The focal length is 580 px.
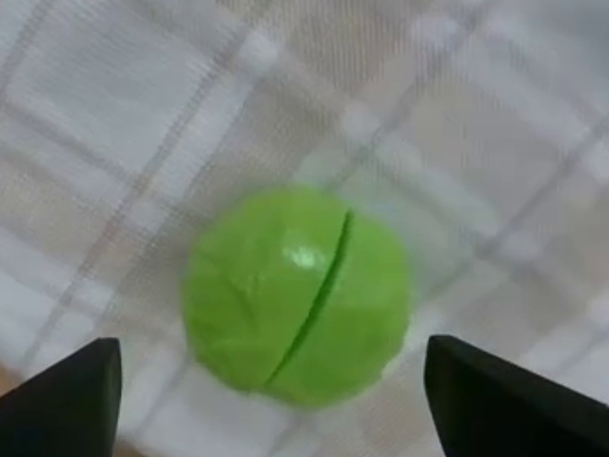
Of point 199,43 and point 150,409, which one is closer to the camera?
point 199,43

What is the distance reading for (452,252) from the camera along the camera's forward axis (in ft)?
0.49

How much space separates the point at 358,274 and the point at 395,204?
0.03m

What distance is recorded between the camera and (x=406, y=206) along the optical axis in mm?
146

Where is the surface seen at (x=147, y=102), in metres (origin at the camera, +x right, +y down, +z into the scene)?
(-0.037, -0.029, 0.132)

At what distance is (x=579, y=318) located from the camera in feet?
0.52

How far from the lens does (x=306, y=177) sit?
142mm

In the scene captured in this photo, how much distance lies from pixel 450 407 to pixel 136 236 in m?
0.09

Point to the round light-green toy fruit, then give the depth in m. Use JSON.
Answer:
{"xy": [299, 293], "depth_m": 0.115}

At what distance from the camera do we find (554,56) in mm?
136

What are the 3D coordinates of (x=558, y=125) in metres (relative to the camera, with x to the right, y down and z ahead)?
(0.056, -0.023, 0.141)

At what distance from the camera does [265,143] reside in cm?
13.9

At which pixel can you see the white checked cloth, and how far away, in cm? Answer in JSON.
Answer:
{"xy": [572, 138], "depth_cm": 14.2}

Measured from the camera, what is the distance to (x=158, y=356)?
157 millimetres

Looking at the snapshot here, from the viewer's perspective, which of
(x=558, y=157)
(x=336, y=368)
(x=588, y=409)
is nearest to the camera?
(x=588, y=409)

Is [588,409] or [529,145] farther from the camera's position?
[529,145]

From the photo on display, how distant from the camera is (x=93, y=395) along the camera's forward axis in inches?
3.27

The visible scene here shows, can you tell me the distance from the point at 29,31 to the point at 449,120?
0.10 m

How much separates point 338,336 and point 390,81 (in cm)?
5.8
